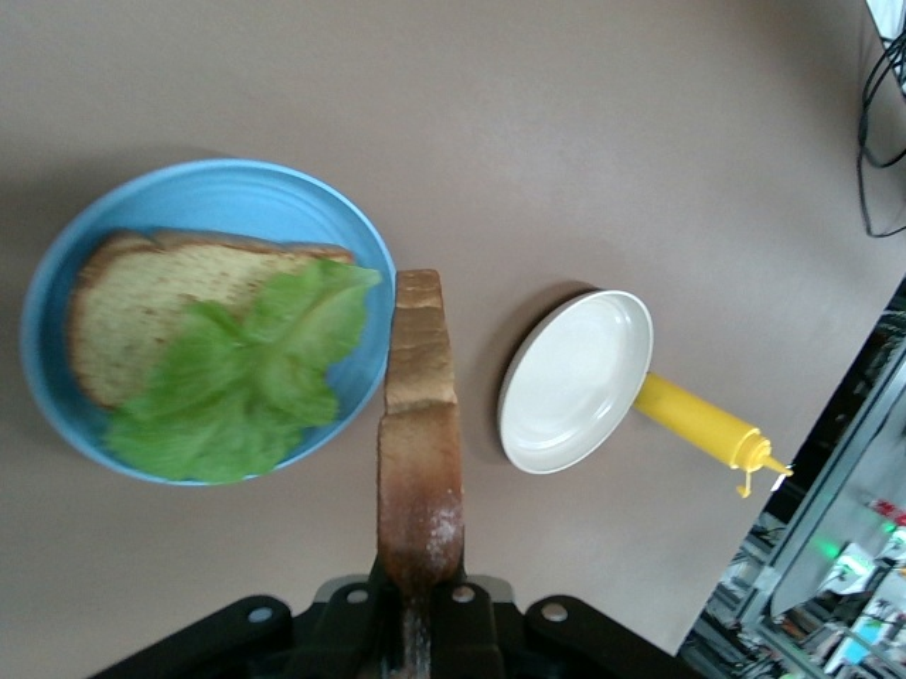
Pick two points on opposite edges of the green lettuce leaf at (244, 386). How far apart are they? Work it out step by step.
Actual size ≈ 15.9 cm
Opposite edges: (178, 480), (333, 262)
Size in the image = √((333 − 178)² + (480 − 262)²) = 267 px
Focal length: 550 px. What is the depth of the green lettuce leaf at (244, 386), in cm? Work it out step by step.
Depth = focal length × actual size ÷ size in the image = 550 × 15.9 ÷ 267 = 32.8 cm
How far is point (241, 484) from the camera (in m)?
0.385
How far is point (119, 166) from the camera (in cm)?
26.7
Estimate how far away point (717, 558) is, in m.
1.173
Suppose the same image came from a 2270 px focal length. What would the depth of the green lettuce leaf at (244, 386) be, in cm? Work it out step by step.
Depth = focal length × actual size ÷ size in the image = 2270 × 15.9 ÷ 267 = 135.2 cm
